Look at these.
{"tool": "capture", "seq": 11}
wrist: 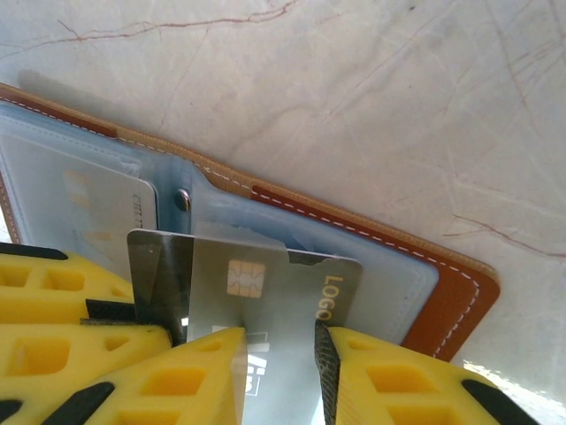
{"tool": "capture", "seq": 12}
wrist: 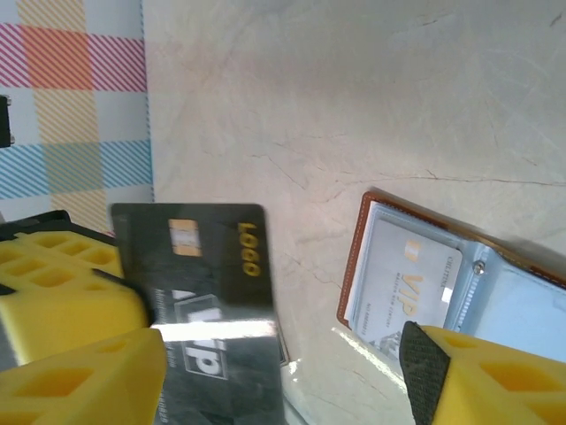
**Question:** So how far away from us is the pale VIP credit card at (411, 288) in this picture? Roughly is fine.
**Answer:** 20 cm.

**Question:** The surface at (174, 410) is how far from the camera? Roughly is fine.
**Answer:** 12 cm.

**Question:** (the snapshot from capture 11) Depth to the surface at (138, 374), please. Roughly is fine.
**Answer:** 7 cm.

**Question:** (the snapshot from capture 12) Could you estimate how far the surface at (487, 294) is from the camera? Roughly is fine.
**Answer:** 16 cm.

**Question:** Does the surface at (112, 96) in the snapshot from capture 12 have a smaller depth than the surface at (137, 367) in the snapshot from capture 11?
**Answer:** No.

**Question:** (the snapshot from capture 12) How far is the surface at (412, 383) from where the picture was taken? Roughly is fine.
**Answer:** 9 cm.

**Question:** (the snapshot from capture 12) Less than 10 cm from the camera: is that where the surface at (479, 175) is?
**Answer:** No.

